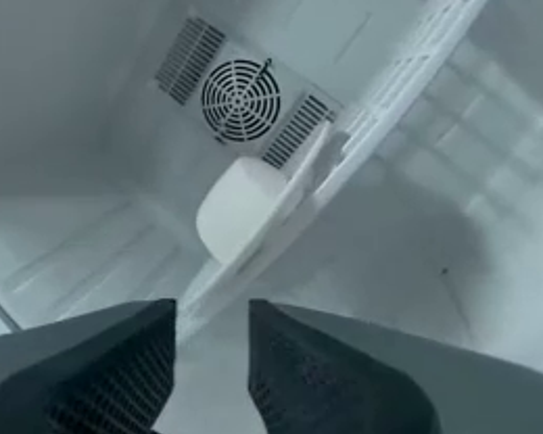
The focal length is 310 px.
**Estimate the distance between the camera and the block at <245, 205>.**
17.4 centimeters

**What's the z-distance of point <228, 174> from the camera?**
18.4 centimeters

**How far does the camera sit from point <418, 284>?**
31.8 centimeters

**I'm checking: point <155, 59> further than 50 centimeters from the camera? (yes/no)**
no

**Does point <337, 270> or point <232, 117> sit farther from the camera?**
point <337, 270>

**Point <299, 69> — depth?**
27.4 centimeters

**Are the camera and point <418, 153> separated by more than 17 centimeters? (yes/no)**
yes

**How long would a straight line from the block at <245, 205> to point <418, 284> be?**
22.9 centimeters

